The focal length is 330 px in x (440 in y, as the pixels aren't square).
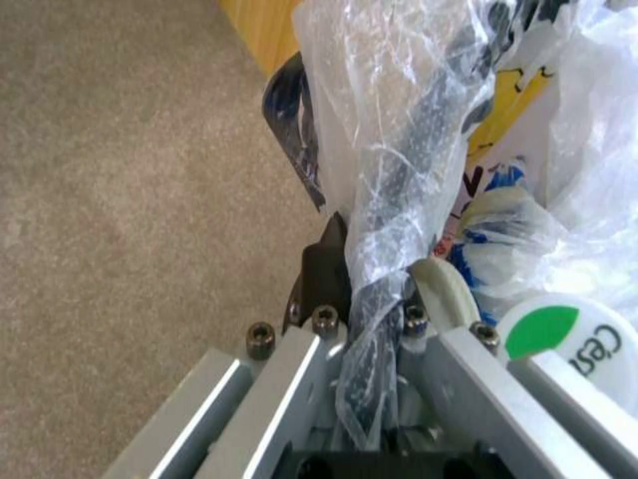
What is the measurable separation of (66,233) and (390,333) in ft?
1.441

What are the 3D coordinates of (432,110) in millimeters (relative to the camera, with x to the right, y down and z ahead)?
(35, -30, 97)

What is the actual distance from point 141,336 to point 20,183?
20.5cm

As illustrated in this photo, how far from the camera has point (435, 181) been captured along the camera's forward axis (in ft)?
0.326

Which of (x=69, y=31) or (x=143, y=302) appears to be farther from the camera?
(x=69, y=31)

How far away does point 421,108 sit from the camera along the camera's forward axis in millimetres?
97

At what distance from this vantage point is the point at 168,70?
0.523 metres

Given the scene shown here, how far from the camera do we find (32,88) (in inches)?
17.04

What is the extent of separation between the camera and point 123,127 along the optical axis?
18.19 inches

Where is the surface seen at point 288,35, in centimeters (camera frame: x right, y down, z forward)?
(-4.7, -24.9, 51.9)

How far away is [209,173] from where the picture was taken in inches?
19.21

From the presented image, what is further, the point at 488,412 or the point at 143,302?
the point at 143,302

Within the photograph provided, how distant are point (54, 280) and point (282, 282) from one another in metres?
0.272

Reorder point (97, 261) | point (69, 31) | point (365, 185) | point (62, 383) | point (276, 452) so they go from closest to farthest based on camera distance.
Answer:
1. point (276, 452)
2. point (365, 185)
3. point (62, 383)
4. point (97, 261)
5. point (69, 31)

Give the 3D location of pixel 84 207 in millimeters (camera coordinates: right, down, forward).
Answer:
(-296, -32, 406)

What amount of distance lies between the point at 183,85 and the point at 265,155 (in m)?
0.157

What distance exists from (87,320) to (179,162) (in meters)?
0.198

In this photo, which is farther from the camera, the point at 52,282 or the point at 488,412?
the point at 52,282

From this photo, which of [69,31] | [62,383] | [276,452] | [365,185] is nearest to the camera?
[276,452]

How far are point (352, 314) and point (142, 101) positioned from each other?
1.672 ft

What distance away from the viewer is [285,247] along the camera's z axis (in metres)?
0.494

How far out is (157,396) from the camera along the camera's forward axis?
0.368 m

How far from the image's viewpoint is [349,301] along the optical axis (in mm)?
104
